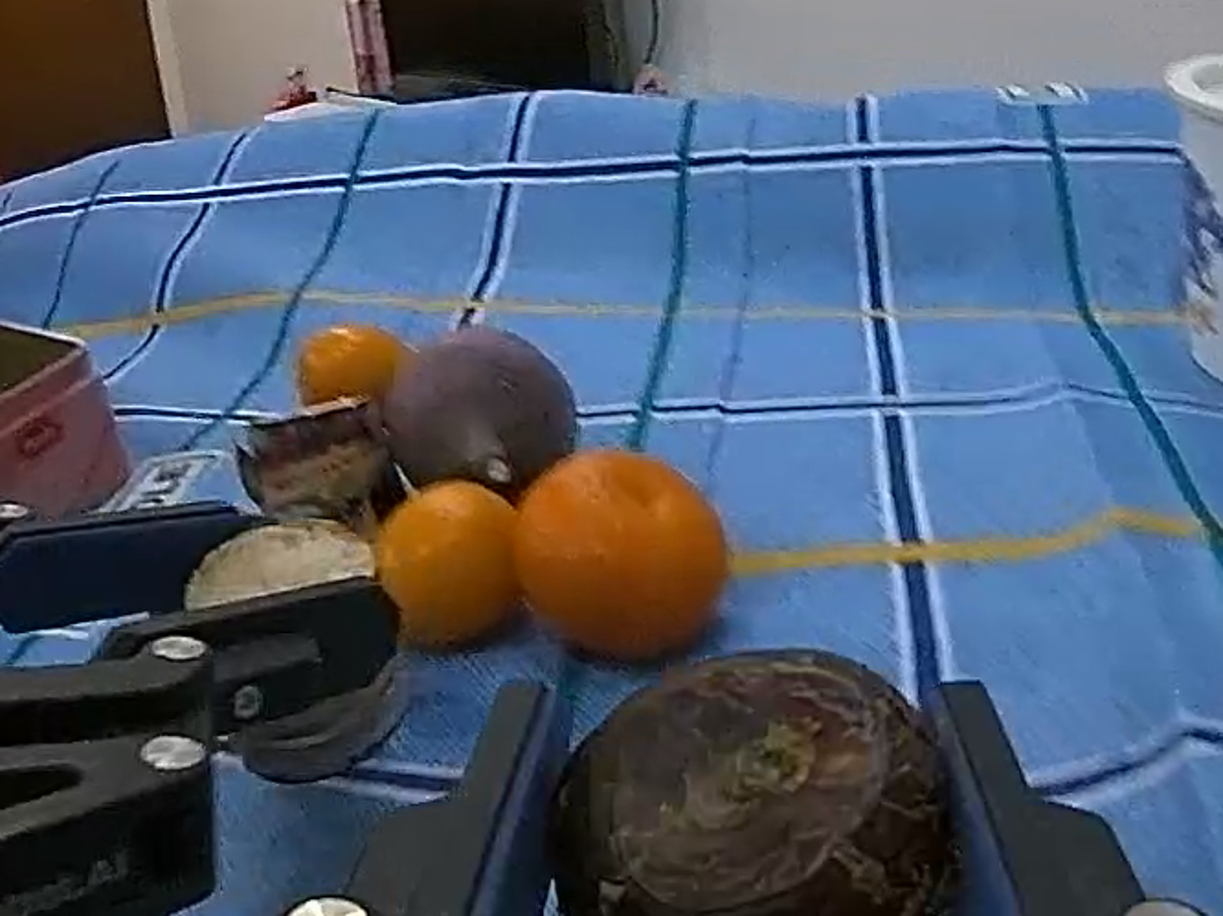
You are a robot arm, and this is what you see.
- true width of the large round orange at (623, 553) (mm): 46
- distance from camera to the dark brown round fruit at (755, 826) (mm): 96
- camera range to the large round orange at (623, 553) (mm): 238
